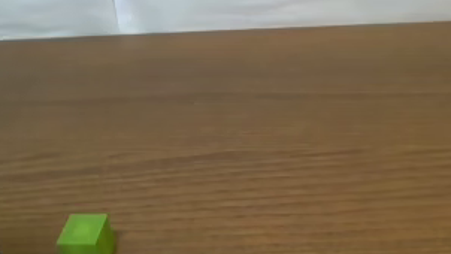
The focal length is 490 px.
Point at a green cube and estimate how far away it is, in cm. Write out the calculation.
Position in the image: (85, 244)
Endpoints: (57, 243), (115, 243)
Size in pixels = 115 - 57 = 58 px
Real size ≈ 3.7 cm
Depth = focal length × real size / size in pixels = 490 × 3.7 / 58 = 31.3 cm
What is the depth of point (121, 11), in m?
0.64
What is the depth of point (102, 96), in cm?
51.8
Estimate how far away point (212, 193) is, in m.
0.37
